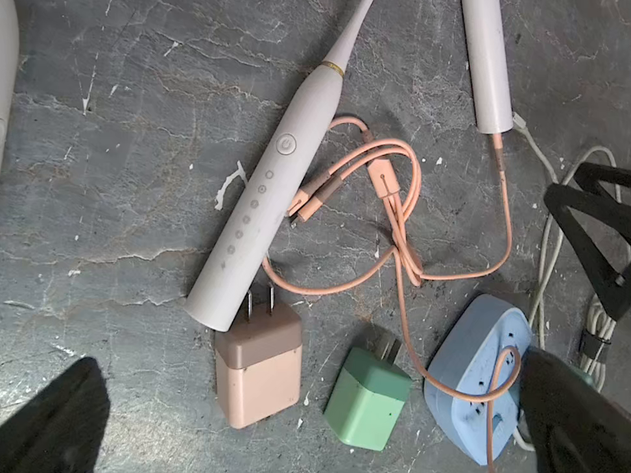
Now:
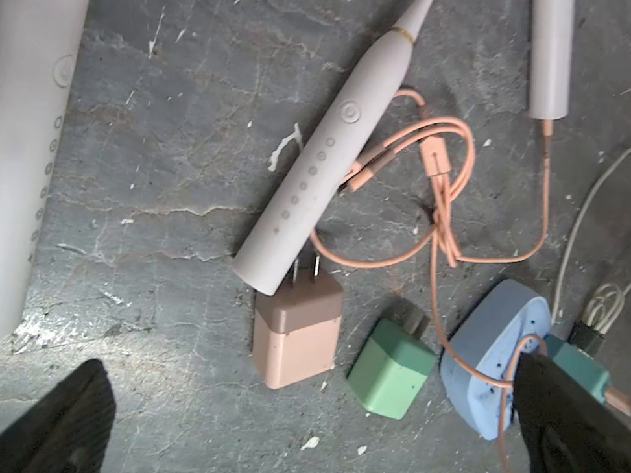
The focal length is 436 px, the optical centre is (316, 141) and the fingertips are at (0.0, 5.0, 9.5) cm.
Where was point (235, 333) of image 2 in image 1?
[198, 375]
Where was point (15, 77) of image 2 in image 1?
out of view
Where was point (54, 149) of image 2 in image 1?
out of view
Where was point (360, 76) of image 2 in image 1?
[294, 110]
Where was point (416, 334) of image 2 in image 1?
[388, 359]
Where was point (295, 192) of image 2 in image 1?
[239, 226]
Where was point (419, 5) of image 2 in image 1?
[345, 39]
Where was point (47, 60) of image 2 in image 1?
out of view
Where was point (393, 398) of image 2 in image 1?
[371, 428]
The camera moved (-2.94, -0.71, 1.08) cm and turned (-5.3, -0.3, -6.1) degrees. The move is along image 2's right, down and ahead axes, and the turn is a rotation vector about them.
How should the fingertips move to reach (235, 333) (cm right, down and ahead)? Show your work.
Match in image 1: (198, 375)
Lens distortion: small
Corrected for the turn = (198, 375) rotated by (5.3, 0.3, 6.1) degrees = (184, 312)
Parallax in x = 184 − 235 = -51 px
Pixels from centre = 184 − 316 = -132 px
Depth = (focal length × move right − pixels from centre × move ahead) / parallax = (436 × (-2.94) − (-132) × 1.08) / (-51) = (-1281.84 − (-142.56)) / (-51) = -1139.28 / (-51) = 22.3 cm
Right of the camera ≈ -4.2 cm
Down from the camera ≈ 9.2 cm
From the fingertips = (right, down, depth) − fingertips = (-4.2, 9.2, 22.3) − (0.0, 5.0, 9.5) = (-4.2, 4.2, 12.8) cm
Between the fingers? no
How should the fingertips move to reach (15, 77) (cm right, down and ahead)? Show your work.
Match in image 1: out of view, so can't triangulate
Estimated depth ≈ 13.6 cm
Right of the camera = (x − centre x) × depth / focal length = (15 − 316) × 13.6 / 436 = -9.4 cm
Down from the camera = (y − centre y) × depth / focal length = (77 − 141) × 13.6 / 436 = -2.0 cm
From the fingertips = (right, down, depth) − fingertips = (-9.4, -2.0, 13.6) − (0.0, 5.0, 9.5) = (-9.4, -7.0, 4.1) cm
Between the fingers? no
